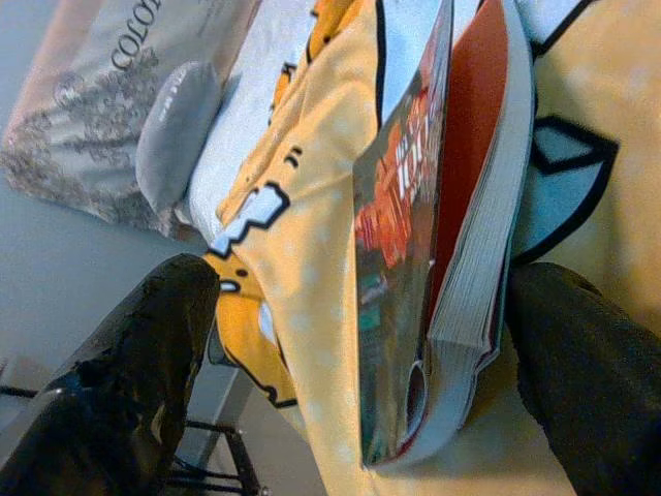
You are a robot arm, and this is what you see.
How far into the scene is the spot at 170,412, counting from the camera?
Approx. 6.9 centimetres
How far does the spot at 531,374 lie from the point of view of this shot?
Approx. 8.5 centimetres
the depth at the spot at 128,196?
Approx. 118.0 centimetres
